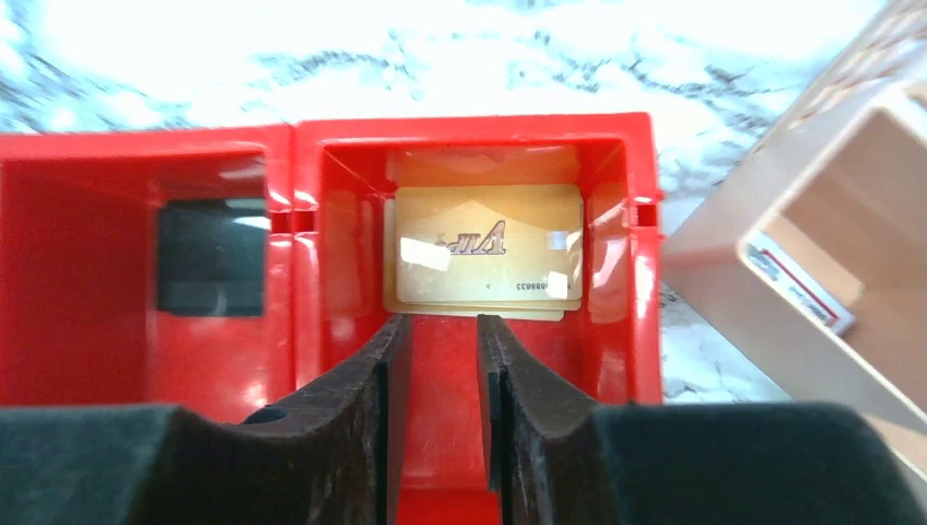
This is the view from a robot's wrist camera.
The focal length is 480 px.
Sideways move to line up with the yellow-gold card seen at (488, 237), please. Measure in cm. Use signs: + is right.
+1.7
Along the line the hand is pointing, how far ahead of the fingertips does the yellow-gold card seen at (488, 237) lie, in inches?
2.7
